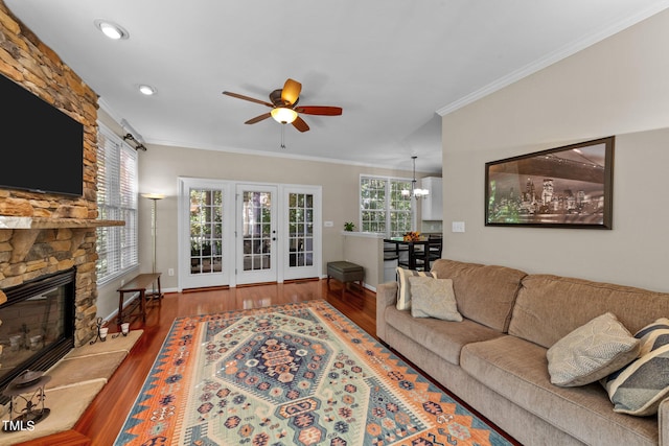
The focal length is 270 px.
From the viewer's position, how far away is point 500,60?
7.48 ft

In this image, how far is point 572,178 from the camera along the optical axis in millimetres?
2127

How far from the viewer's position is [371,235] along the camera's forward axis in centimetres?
475

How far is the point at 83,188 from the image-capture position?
254 centimetres

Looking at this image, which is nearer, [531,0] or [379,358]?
[531,0]

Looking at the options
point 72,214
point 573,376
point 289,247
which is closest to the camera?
point 573,376

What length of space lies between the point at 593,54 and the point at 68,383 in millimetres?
4631

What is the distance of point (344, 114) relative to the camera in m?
3.47

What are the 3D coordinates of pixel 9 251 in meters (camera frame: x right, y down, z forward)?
(-2.16, 0.19, 1.79)

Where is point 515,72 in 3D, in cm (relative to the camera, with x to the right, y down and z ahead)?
(164, -136, 243)

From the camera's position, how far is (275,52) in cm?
220

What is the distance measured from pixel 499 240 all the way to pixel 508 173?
648 mm

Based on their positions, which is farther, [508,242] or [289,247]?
[289,247]

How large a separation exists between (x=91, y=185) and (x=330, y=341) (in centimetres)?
290

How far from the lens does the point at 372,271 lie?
4715 mm

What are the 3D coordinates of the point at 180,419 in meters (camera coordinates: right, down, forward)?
(-0.98, 1.26, 1.72)

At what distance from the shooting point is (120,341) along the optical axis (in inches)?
107

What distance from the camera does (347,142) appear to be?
15.3 feet

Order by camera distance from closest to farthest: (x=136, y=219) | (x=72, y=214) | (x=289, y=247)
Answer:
(x=72, y=214) < (x=136, y=219) < (x=289, y=247)

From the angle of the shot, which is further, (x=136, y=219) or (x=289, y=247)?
(x=289, y=247)

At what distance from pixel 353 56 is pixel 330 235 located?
3.93 meters

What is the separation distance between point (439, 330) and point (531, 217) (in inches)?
52.2

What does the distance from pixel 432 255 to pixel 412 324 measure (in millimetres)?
2932
